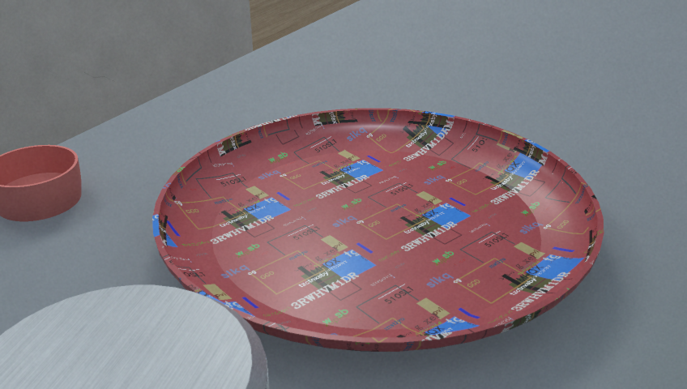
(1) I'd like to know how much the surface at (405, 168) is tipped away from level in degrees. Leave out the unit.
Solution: 0
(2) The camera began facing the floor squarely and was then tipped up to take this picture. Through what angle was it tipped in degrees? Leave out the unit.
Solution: 60
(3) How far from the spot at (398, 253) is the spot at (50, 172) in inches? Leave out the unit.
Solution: 7
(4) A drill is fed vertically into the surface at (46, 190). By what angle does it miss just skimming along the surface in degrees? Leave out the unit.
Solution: 2
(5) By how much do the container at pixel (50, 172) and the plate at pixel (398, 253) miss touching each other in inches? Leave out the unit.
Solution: 2
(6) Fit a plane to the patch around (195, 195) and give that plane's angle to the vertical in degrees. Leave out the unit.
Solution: 64
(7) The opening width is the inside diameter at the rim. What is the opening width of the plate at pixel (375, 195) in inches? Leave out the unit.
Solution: 7
